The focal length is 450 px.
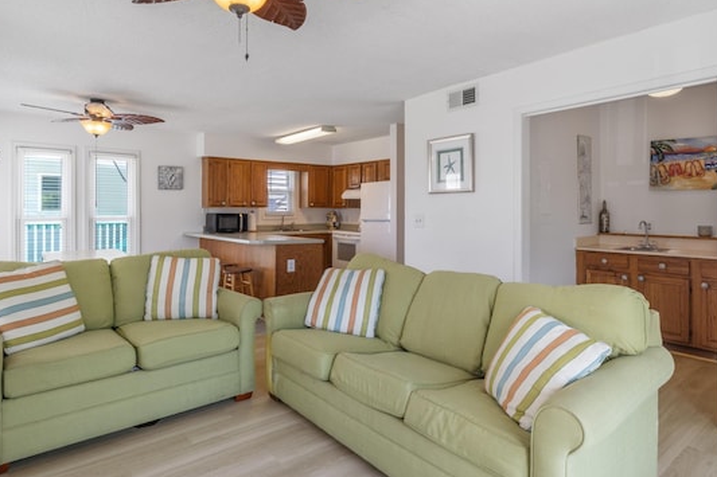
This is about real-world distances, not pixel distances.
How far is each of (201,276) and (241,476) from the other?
142cm

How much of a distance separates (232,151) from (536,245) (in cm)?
460

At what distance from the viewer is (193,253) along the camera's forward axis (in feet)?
11.1

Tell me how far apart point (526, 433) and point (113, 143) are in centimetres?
605

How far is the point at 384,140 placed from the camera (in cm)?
703

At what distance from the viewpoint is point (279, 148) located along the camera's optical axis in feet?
23.8

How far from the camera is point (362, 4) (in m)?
2.43

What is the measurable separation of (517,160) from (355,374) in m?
2.24

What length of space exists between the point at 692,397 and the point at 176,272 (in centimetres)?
359

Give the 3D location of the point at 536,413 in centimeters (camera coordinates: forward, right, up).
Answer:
(158, 61, -60)

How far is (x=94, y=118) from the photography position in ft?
13.5

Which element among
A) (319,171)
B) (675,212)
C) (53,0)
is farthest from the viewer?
(319,171)

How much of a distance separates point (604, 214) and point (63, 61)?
524 centimetres

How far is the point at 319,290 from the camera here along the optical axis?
300 centimetres

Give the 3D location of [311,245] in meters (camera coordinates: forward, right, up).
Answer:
(5.16, -0.55, -0.07)

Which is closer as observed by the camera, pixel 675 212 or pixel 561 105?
pixel 561 105

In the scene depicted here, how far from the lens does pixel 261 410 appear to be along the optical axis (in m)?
2.87

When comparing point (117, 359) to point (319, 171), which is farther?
point (319, 171)

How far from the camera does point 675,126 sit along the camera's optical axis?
173 inches

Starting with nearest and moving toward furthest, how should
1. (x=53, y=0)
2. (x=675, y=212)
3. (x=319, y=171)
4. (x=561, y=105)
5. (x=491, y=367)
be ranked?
1. (x=491, y=367)
2. (x=53, y=0)
3. (x=561, y=105)
4. (x=675, y=212)
5. (x=319, y=171)

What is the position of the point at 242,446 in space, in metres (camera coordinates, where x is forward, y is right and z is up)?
(2.43, -0.62, -1.12)

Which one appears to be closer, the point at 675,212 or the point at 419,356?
the point at 419,356

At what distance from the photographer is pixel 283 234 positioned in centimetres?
706
